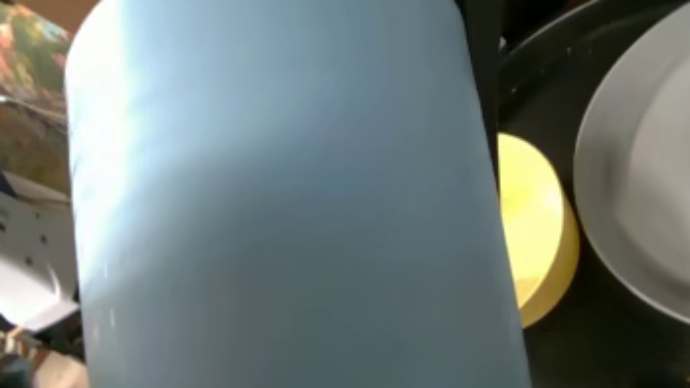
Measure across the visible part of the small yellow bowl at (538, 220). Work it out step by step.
Real span ≈ 9.2 cm
Edges: (524, 140), (555, 306)
Span in the image = sqrt((555 - 524)^2 + (306 - 140)^2) = 169 px
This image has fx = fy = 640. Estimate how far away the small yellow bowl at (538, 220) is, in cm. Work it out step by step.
Distance = focal length * real span / span in the image = 640 * 9.2 / 169 = 34.8 cm
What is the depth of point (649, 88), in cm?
37.1
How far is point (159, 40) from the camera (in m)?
0.084
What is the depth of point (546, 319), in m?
0.358
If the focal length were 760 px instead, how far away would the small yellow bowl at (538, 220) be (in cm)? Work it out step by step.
Distance = focal length * real span / span in the image = 760 * 9.2 / 169 = 41.4 cm
